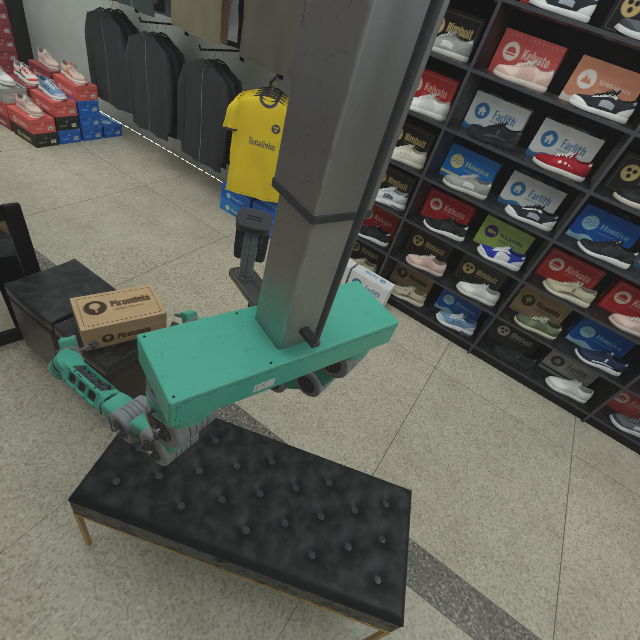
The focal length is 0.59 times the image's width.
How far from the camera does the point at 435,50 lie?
2.135m

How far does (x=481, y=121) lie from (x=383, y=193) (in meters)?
0.711

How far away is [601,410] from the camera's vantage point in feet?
8.714

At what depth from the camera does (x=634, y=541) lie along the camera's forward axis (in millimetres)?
2084

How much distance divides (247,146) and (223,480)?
234.2cm

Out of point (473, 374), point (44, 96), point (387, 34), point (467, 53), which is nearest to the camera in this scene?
point (387, 34)

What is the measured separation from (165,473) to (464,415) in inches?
71.07

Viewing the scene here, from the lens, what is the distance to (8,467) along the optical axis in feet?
5.211

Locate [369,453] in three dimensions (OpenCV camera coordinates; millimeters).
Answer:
(262, 706, 2061)

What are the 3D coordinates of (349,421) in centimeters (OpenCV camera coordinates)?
(16.5, 56.7, 217.6)

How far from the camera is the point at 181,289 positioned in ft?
8.521

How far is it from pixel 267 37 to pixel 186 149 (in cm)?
127.4

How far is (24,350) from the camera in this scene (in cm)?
198.4

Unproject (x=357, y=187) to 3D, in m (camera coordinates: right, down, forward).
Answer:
(0.059, -0.209, 0.615)

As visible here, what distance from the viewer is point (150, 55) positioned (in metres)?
3.050

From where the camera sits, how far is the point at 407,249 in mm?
2958

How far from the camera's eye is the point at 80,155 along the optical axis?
3518 millimetres

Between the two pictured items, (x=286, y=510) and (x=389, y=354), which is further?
(x=389, y=354)

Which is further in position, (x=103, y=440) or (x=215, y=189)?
(x=215, y=189)

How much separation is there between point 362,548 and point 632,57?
8.558ft

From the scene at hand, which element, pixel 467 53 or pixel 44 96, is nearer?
pixel 467 53

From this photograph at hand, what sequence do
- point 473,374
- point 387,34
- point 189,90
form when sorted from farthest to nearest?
1. point 189,90
2. point 473,374
3. point 387,34

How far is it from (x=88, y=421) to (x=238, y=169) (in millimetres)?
2014
